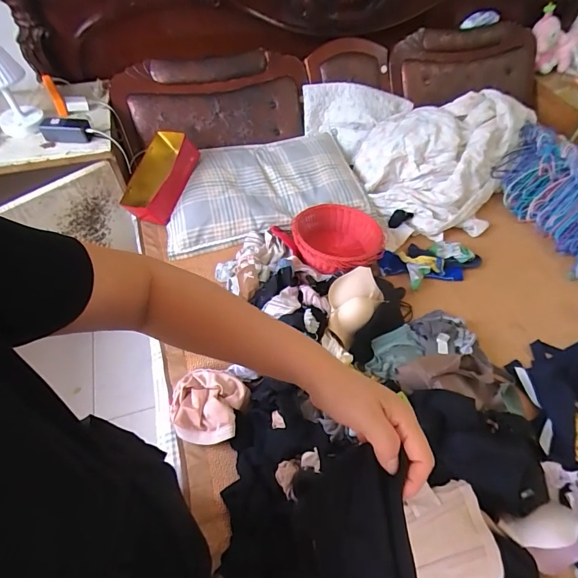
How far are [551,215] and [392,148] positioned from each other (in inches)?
22.77

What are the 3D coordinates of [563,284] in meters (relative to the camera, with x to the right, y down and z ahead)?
(0.836, -0.013, 1.148)

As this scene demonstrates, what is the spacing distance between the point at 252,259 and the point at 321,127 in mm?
688

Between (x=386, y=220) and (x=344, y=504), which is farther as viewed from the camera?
(x=386, y=220)

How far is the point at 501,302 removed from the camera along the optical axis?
1.10 metres

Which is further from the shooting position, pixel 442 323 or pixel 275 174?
pixel 275 174

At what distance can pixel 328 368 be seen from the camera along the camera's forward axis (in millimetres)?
338

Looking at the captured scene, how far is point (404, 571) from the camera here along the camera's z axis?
0.882 feet

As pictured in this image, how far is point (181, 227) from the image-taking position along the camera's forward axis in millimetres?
1168

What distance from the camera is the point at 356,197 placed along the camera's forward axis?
1257mm

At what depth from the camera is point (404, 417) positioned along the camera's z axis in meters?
0.32

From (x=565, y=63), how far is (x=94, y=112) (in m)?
1.93

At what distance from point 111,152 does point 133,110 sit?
10.86 inches

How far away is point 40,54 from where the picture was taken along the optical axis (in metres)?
1.22

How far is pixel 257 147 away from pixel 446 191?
0.68 metres

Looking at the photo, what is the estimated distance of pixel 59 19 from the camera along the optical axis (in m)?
1.18

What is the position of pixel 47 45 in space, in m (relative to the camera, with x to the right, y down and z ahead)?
(-0.776, -0.782, 1.215)

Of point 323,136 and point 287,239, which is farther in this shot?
point 323,136

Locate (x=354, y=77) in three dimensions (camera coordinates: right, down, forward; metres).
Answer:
(0.253, -0.814, 1.454)

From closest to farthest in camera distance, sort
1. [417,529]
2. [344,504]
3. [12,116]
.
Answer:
[344,504] < [417,529] < [12,116]

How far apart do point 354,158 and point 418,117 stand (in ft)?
0.83

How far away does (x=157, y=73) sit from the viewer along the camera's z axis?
127.5cm

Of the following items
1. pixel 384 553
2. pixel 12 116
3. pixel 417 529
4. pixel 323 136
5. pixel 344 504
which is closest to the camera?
pixel 384 553
